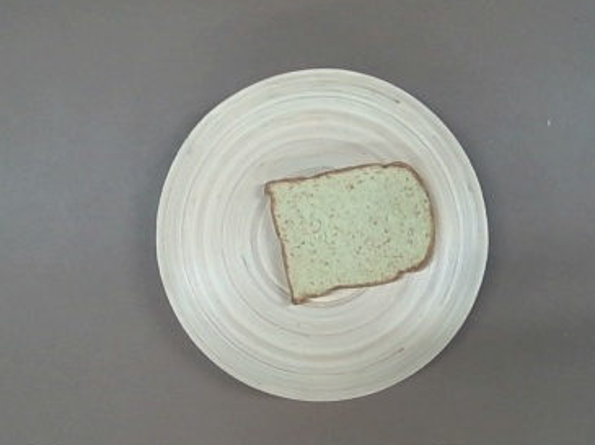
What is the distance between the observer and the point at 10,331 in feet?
2.022

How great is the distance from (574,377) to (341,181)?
0.305 m

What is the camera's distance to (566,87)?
2.028 feet

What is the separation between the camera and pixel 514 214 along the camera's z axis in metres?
0.622

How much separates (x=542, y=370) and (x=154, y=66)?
0.485 metres

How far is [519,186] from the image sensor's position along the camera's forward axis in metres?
0.622

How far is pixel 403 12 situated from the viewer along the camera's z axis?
2.027 ft

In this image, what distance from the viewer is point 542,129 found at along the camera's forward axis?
62.0 cm

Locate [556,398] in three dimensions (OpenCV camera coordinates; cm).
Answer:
(25.8, 17.6, 62.2)

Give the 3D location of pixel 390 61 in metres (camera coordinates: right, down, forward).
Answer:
(0.090, -0.156, 0.620)

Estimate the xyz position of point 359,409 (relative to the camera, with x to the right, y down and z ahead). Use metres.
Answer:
(0.062, 0.188, 0.624)

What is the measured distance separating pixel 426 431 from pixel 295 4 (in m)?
0.439

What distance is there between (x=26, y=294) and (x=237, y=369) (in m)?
0.221

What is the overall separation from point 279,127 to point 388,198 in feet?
0.403

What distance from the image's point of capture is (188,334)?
0.604 metres

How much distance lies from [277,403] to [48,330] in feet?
0.785

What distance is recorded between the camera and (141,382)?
0.620 meters

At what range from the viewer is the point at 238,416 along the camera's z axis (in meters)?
0.622
